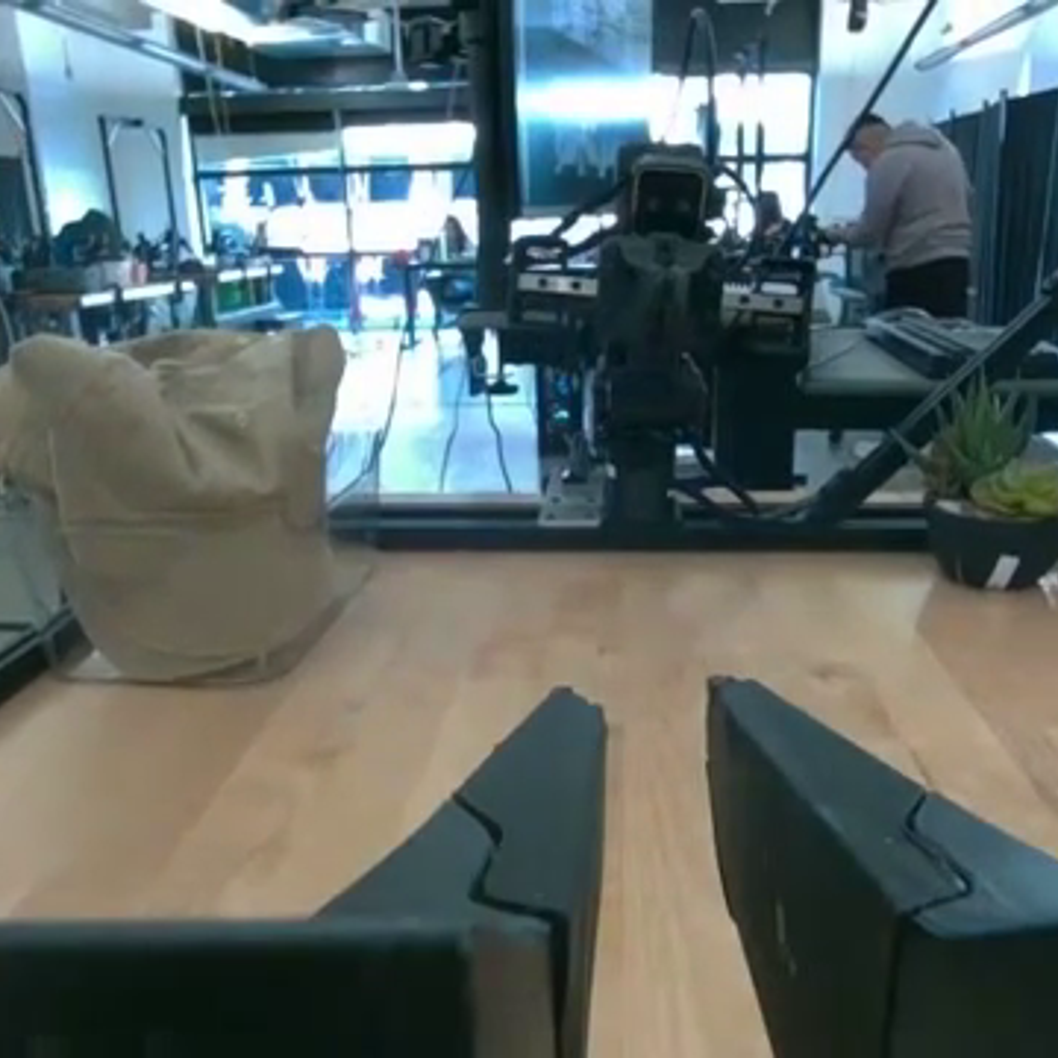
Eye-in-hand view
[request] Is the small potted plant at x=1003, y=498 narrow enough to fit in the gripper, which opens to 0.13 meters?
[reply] Yes.
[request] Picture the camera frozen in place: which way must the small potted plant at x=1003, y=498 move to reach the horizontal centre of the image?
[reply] left
